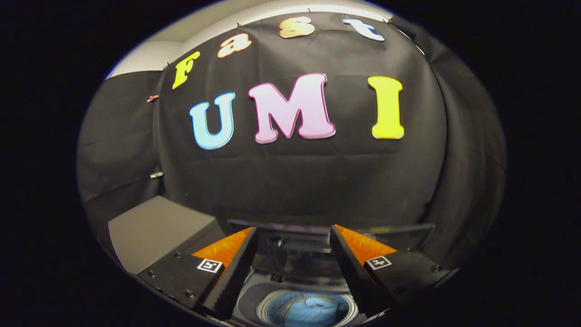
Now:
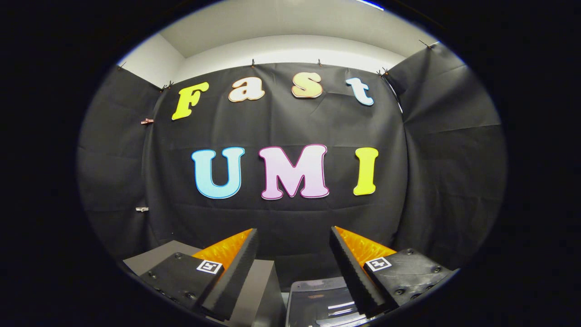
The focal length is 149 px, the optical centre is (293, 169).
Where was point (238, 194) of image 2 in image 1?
[232, 140]
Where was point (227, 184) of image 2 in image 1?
[220, 131]
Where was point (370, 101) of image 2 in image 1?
[379, 37]
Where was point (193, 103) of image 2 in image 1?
[188, 70]
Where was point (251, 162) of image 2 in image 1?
[243, 106]
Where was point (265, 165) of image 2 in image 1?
[256, 104]
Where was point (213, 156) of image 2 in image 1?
[206, 107]
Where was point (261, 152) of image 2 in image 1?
[250, 92]
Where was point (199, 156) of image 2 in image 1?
[195, 111]
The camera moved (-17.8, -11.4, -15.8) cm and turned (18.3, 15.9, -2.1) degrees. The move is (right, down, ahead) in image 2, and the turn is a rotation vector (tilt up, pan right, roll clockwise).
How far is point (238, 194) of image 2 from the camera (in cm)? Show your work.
Same point in image 1: (232, 140)
Lens distortion: too large to triangulate
Depth by eye ≈ 74.2 cm
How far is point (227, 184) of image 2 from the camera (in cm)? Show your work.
Same point in image 1: (220, 131)
Lens distortion: too large to triangulate
Depth by eye ≈ 74.1 cm
